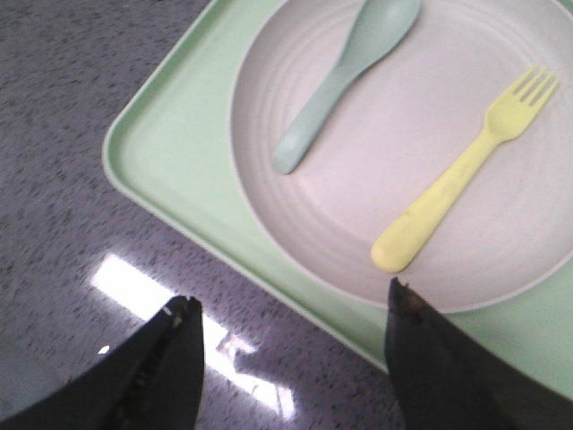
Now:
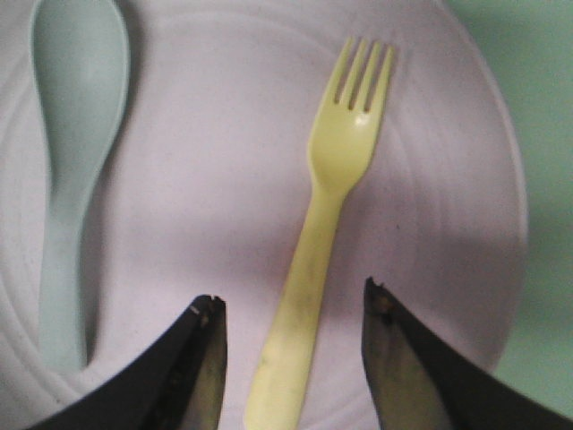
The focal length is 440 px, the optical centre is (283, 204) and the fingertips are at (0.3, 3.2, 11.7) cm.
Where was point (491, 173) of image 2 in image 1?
out of view
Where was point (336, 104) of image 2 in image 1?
[513, 95]
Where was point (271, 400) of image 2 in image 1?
[400, 240]
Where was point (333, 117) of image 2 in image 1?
[510, 99]
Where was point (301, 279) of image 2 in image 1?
[454, 173]
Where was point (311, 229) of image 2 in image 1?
[473, 149]
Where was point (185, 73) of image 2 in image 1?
[431, 48]
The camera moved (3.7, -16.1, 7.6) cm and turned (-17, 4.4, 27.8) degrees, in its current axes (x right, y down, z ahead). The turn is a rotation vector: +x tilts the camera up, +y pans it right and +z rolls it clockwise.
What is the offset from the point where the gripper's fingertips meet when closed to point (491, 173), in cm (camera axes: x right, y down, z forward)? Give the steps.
In image 1: out of view, so can't triangulate
Depth ≈ 16.5 cm
Right of the camera = (x - centre x) · depth / focal length = (491 - 283) · 16.5 / 440 = 7.8 cm
Down from the camera = (y - centre y) · depth / focal length = (173 - 204) · 16.5 / 440 = -1.2 cm
From the fingertips = (right, down, depth) - fingertips = (7.8, -1.2, 16.5) - (0.3, 3.2, 11.7) = (7.5, -4.4, 4.8) cm
Between the fingers? no
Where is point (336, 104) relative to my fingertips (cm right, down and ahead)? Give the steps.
In image 1: (513, 95)
Lens distortion: small
Corrected for the turn = (513, 95) rotated by (17, -4.4, -27.8) degrees = (387, -154)
Shift in y = -154 - 104 = -258 px
Pixels from centre = -154 - 204 = -358 px
Depth = (focal length · move down - pixels from centre · move ahead) / shift = (440 · (-16.1) - (-358) · 7.6) / (-258) = (-7084 - (-2720.8)) / (-258) = -4363.2 / (-258) = 16.9 cm
Right of the camera = (x - centre x) · depth / focal length = (336 - 283) · 16.9 / 440 = 2.0 cm
Down from the camera = (y - centre y) · depth / focal length = (104 - 204) · 16.9 / 440 = -3.8 cm
From the fingertips = (right, down, depth) - fingertips = (2.0, -3.8, 16.9) - (0.3, 3.2, 11.7) = (1.7, -7.0, 5.2) cm
Between the fingers? no
